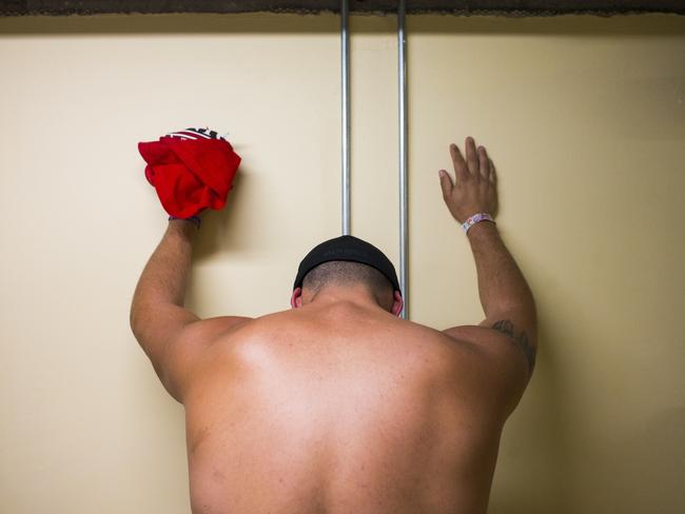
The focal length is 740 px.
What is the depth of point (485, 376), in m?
1.16
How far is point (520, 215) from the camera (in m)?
1.53
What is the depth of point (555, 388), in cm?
152.6
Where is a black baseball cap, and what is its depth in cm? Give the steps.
Pixel: (347, 254)
Edge pixels: (305, 257), (389, 259)
Size in pixels = sqrt((389 - 305)^2 + (259 - 257)^2) = 84 px
Physical size: about 14.5 cm
Distance from the camera = focal length * physical size / size in pixels = 740 * 14.5 / 84 = 127.7 cm
